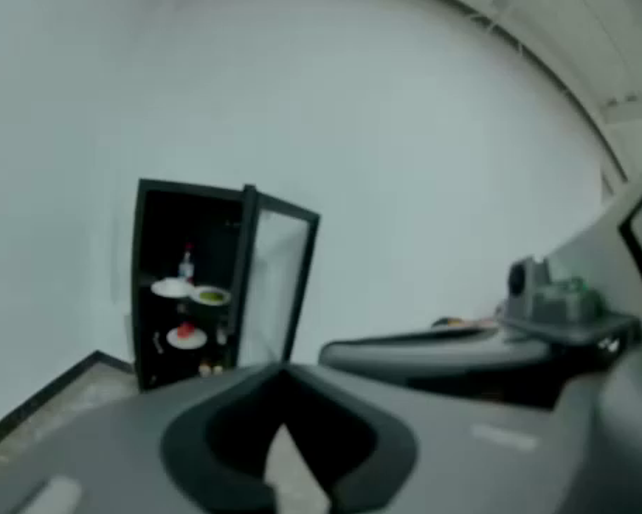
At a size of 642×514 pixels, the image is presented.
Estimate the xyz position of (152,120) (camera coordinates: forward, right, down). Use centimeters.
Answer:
(74.0, -80.3, -69.9)

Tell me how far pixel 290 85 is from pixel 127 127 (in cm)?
86.6

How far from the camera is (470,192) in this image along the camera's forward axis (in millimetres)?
1061

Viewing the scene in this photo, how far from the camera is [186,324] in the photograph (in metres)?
0.71

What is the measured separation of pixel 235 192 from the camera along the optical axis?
0.56m

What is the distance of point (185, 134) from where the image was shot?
79.0 cm

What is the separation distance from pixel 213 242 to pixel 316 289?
1.698 ft

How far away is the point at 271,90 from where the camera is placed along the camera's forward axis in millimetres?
833

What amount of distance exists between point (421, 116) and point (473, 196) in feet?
1.67

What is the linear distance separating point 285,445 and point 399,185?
53.36 inches

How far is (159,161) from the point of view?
78.3 cm

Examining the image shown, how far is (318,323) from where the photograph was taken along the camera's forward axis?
1022 millimetres

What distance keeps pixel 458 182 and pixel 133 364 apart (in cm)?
204.9

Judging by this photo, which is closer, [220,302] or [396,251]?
[220,302]

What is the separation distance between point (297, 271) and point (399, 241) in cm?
51.8

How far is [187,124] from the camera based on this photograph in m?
0.78

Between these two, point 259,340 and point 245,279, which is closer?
point 245,279

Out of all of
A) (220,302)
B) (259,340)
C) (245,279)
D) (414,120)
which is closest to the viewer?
(245,279)

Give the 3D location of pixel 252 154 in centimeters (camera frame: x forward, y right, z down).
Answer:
(86.3, -29.3, -46.6)

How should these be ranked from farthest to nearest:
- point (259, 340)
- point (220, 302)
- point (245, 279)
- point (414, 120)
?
point (414, 120)
point (259, 340)
point (220, 302)
point (245, 279)

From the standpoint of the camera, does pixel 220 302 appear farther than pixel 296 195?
No

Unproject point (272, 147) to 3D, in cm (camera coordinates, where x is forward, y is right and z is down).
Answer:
(87.3, -20.5, -49.7)

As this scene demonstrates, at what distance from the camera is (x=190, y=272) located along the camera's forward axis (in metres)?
0.81
